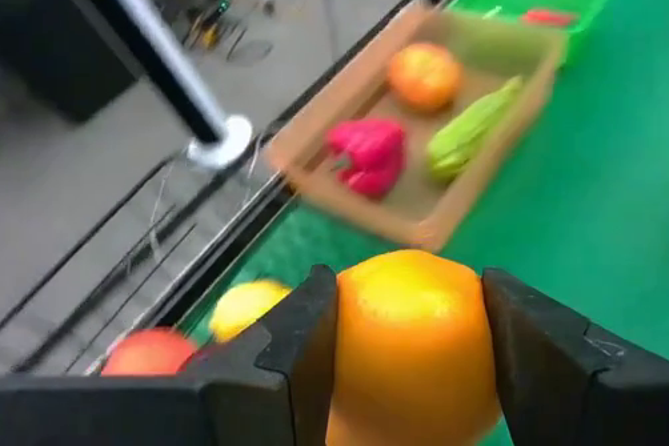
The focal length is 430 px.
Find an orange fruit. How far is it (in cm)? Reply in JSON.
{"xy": [413, 397], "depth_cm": 8.8}
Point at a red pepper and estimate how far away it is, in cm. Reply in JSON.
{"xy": [365, 141], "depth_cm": 38.6}
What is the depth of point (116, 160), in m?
2.06
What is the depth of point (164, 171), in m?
1.90
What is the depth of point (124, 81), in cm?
243.5
